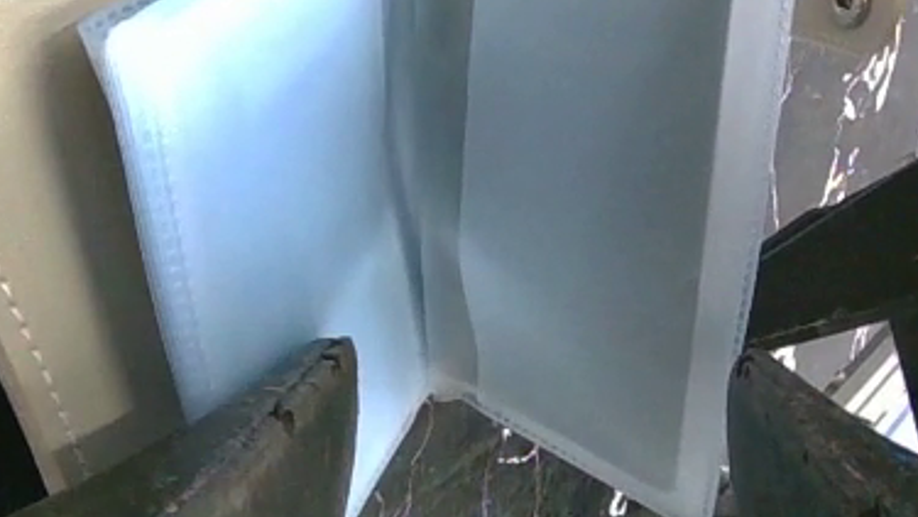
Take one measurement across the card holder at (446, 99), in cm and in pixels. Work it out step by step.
Real size ≈ 7.5 cm
Edge pixels: (123, 150), (756, 238)
Apparent size = √((756 − 123)² + (238 − 150)²) = 639 px
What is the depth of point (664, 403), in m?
0.15
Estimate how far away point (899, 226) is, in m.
0.15
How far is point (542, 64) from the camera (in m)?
0.14
